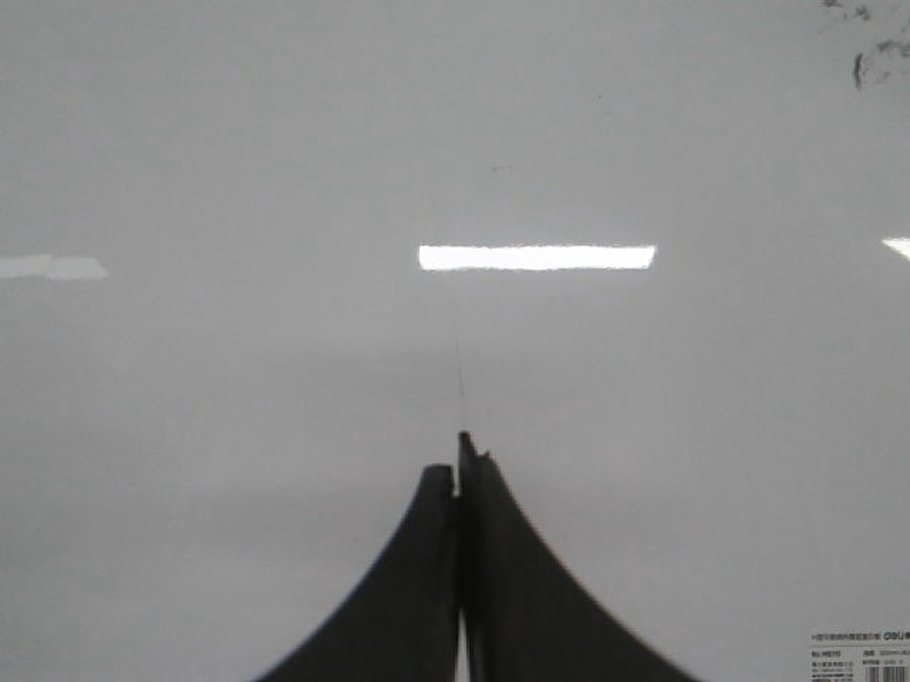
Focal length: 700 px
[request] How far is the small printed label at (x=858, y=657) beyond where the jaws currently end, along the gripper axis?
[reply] 14.8 centimetres.
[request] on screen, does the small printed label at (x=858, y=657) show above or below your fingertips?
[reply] Below.
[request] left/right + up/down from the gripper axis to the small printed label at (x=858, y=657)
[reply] 17.9 centimetres to the right, 18.1 centimetres down.
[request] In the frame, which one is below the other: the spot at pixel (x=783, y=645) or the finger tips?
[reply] The spot at pixel (x=783, y=645).
